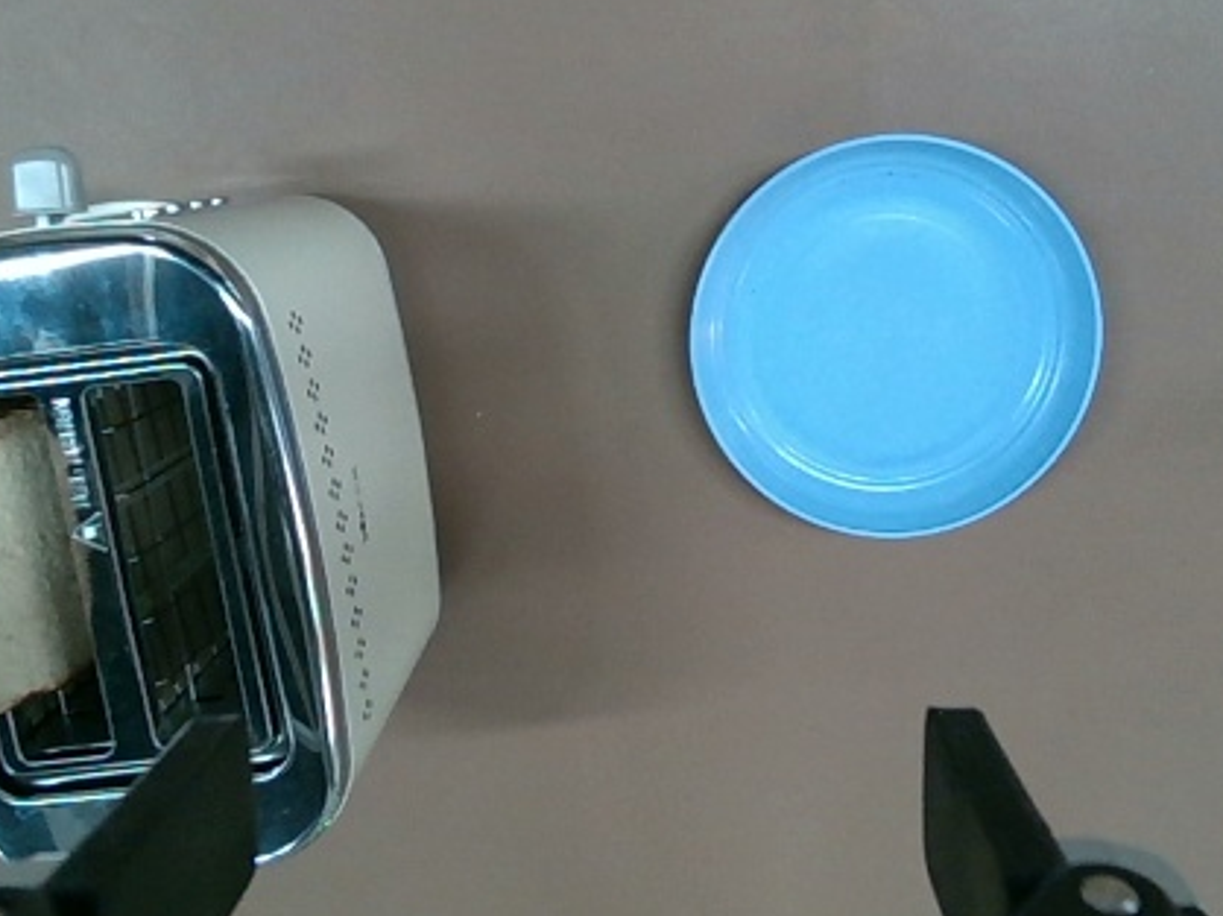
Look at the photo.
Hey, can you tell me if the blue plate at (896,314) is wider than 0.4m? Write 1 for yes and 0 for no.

0

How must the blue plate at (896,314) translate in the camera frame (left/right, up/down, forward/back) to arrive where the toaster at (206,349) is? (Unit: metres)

Left 0.272m, down 0.011m, back 0.170m

